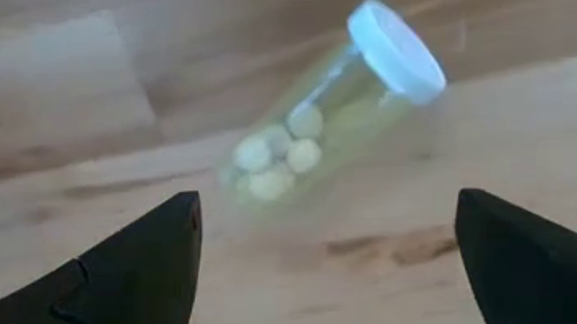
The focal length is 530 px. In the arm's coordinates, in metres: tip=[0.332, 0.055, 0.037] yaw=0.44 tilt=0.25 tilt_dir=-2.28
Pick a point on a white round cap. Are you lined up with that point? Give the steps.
White round cap: pixel (397, 54)
Where the gripper would land: (360, 119)
Offset right in the picture ≈ 0.009 m
Offset up in the picture ≈ 0.027 m
Picture right, in the arm's axes = (cos(yaw), sin(yaw)) = (cos(0.44), sin(0.44)) = (0.905, 0.426)
Picture up, in the arm's axes = (-sin(yaw), cos(yaw)) = (-0.426, 0.905)
Move = offset right × picture right + offset up × picture up = 0.009 × (0.905, 0.426) + 0.027 × (-0.426, 0.905) = (-0.003, 0.028) m
Goal = tip + move = (0.332, 0.055) + (-0.003, 0.028) = (0.329, 0.083) m
Distance to move = √((-0.003)² + 0.028²) = 0.028 m
Lined up (within 0.02 m)? 0.028 ≥ 0.02, so no
